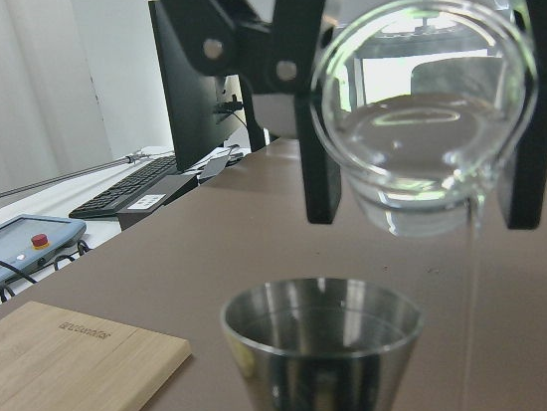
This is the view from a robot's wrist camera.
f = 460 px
Q: Determine the distance from the stream at x=474, y=278 to pixel x=412, y=36. Use centimeters. Just the number.
A: 45
Q: Tell me how far into the scene the monitor at x=185, y=89 sits, measured from the camera. Use centimeters. Just the number.
A: 94
Q: does the stream at x=474, y=278 exceed 130 centimeters in distance from the camera
A: No
Q: Which one is farther, camera-wise: pixel x=412, y=36 or pixel x=524, y=374?
A: pixel x=524, y=374
Q: Checking: how far is pixel x=404, y=21 from the monitor at x=185, y=89? Use centimeters. Just the number.
A: 86
Q: If I'm looking through this camera, how far away is pixel x=404, y=21? Use centimeters. Just the number.
A: 13
Q: What's the depth of pixel x=129, y=269 in this frame? Use centimeters. Just the number.
A: 64
